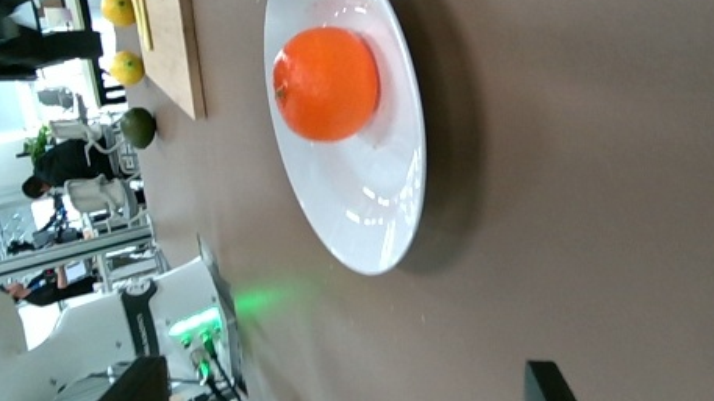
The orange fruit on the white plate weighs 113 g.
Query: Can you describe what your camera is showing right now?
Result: A sideways view of a brownish-grey table with an orange fruit on a white plate, more fruit and a wooden board near the edge, a white robot arm with a green light, and people in a room behind.
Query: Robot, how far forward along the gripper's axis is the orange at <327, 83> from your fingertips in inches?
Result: 8.5
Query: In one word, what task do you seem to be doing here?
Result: Sorting
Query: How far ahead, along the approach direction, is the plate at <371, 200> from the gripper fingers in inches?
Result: 10.4
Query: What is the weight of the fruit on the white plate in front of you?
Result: 113 g
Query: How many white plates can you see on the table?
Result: One
